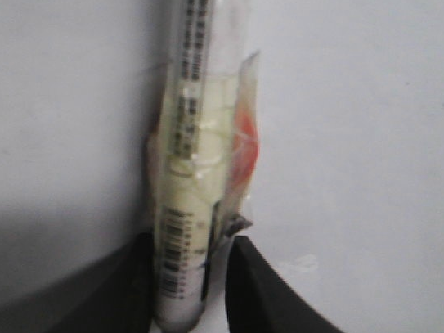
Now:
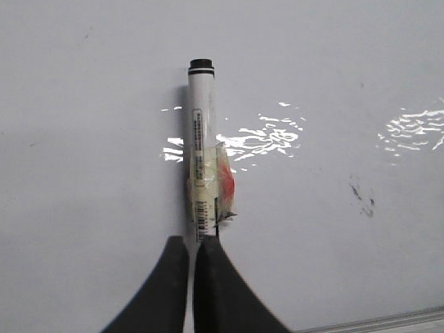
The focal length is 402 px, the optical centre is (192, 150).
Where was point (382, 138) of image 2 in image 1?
out of view
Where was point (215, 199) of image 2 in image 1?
[215, 206]
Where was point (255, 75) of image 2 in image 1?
out of view
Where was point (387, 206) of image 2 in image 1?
out of view
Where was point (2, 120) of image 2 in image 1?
out of view
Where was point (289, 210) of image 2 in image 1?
[365, 183]
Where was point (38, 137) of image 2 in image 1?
out of view
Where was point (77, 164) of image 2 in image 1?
out of view
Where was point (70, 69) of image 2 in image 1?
out of view
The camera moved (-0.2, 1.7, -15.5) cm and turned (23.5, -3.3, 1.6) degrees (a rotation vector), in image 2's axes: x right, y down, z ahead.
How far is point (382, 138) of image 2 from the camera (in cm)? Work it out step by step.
Same point in image 1: out of view, so can't triangulate
Estimated depth ~ 27.1 cm
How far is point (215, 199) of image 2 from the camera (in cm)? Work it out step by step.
Same point in image 1: (215, 206)
Lens distortion: small
Without the rotation = (215, 206) rotated by (-23.5, 3.3, -1.6) degrees = (249, 395)
Shift in y = 395 - 199 = 196 px
Pixels from centre = 395 - 150 = 245 px
Depth = (focal length * move down - pixels from centre * move ahead) / shift = (402 * 1.7 - 245 * (-15.5)) / 196 = (683.4 - (-3797.5)) / 196 = 4480.9 / 196 = 22.9 cm
